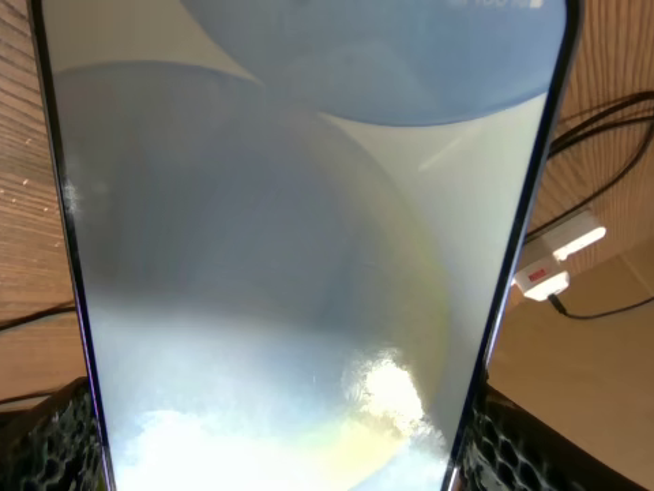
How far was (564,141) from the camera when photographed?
322mm

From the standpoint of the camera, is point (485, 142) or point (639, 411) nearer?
point (485, 142)

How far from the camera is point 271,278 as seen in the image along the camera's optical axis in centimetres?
7.6

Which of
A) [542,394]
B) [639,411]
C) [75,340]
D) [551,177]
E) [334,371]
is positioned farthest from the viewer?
[542,394]

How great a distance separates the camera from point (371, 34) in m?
0.065

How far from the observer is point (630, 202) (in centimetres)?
55.6

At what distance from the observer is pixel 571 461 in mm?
65

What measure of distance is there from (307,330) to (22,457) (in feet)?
0.157

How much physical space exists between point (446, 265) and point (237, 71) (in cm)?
4.6

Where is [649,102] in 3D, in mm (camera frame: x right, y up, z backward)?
(228, 101, -333)

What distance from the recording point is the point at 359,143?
0.070m

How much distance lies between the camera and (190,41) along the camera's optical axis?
0.203 ft

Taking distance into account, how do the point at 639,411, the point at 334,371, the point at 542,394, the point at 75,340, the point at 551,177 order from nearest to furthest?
the point at 334,371 < the point at 75,340 < the point at 551,177 < the point at 639,411 < the point at 542,394

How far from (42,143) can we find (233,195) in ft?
0.424

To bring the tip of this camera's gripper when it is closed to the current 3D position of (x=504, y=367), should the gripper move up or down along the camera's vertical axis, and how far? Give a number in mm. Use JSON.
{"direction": "down", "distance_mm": 204}

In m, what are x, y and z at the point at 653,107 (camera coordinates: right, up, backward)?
(0.238, 0.101, -0.343)

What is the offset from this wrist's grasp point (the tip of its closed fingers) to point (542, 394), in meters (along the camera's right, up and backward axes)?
(0.406, -0.242, -0.755)

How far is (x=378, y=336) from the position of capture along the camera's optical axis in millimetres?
81

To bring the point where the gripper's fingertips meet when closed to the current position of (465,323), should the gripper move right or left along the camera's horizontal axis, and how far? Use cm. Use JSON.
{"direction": "right", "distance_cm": 3.4}

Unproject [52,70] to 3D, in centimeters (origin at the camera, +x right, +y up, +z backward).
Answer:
(-4.0, 2.6, -6.1)

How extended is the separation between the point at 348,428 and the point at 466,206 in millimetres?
48

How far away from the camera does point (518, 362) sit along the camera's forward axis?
0.882 m

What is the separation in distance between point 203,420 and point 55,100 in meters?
0.063

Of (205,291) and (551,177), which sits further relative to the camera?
(551,177)

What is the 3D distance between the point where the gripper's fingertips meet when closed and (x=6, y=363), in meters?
0.294

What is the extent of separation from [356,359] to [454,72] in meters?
0.051

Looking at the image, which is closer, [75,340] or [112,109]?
[112,109]
